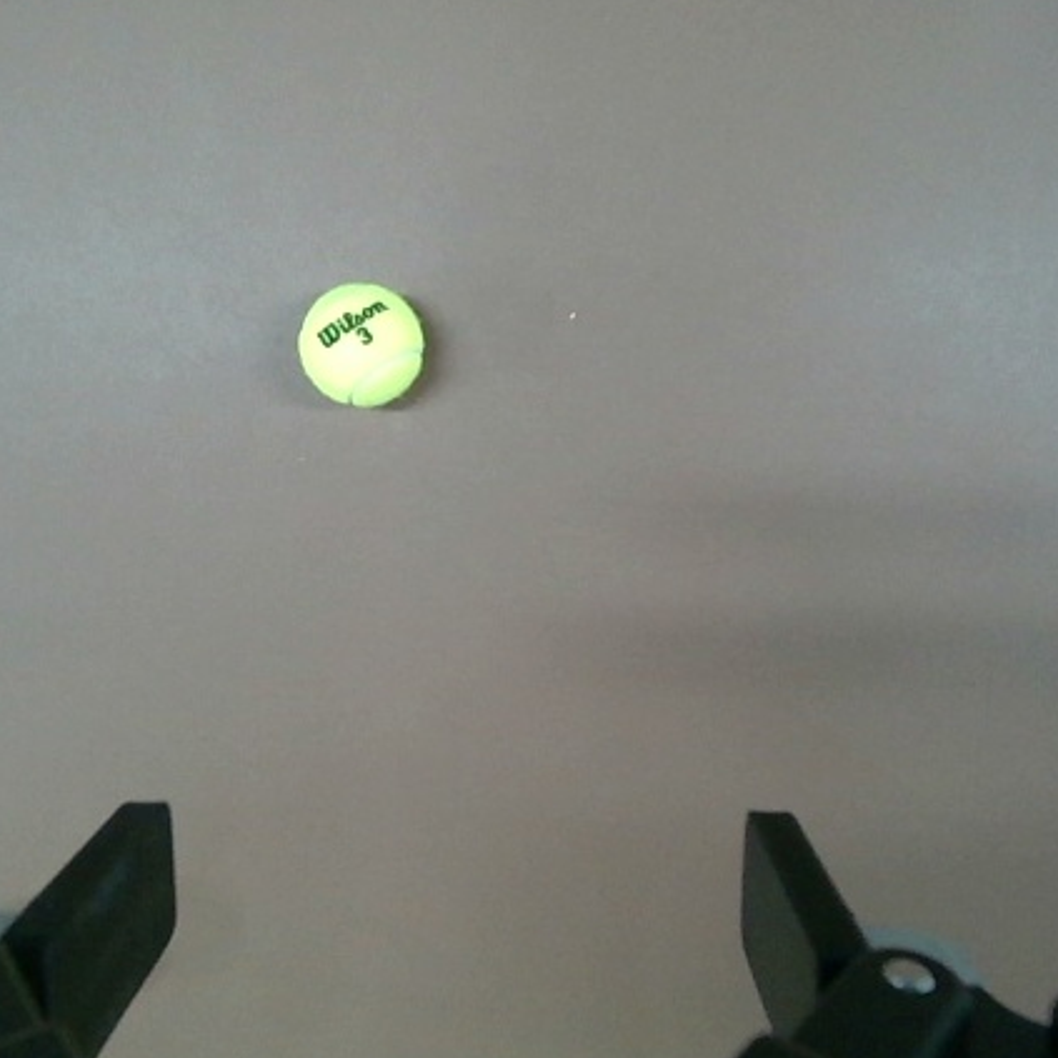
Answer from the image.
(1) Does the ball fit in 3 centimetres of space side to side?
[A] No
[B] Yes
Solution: A
